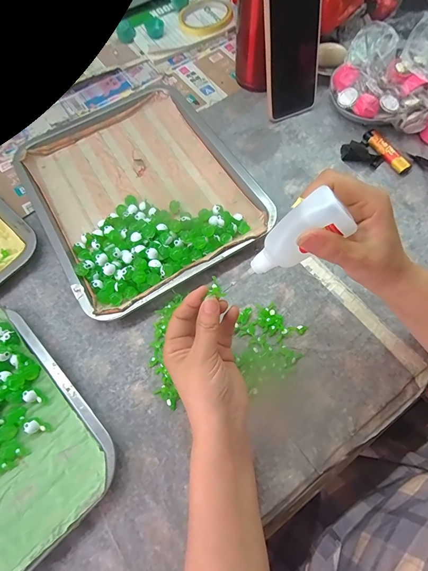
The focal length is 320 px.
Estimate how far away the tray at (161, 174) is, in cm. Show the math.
Edge pixels: (72, 291), (267, 195)
True size ≈ 29.5 cm
Size in the image = sqrt((267 - 72)^2 + (291 - 195)^2) = 217 px
Depth = focal length * true size / size in the image = 320 * 29.5 / 217 = 43.5 cm
